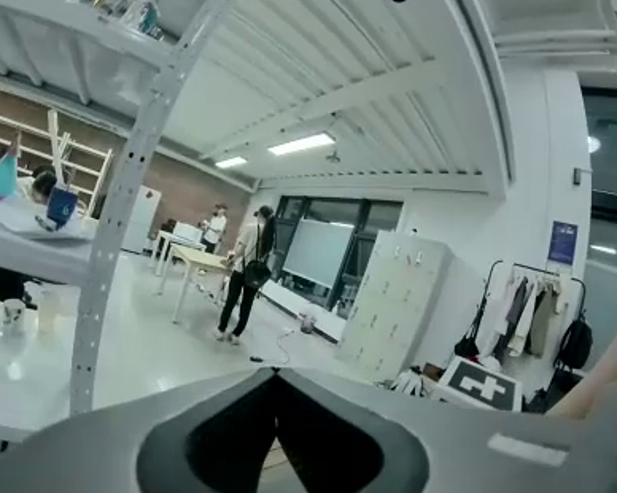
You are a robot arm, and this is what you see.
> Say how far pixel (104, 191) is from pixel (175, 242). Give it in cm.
215.5 centimeters.
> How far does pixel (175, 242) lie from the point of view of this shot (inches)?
151.1 inches.
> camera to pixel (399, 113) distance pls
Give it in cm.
234.0 centimeters.
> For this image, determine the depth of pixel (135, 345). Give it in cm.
159.0 centimeters.
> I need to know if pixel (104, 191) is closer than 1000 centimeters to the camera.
Yes.
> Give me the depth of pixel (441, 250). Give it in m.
2.693 meters.
